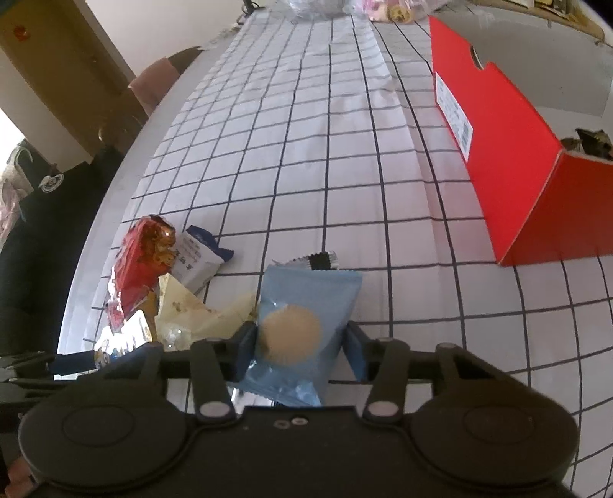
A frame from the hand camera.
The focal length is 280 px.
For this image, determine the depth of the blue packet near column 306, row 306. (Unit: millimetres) 136
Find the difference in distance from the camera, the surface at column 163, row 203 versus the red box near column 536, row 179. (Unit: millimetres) 200
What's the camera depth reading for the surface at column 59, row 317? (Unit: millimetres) 466
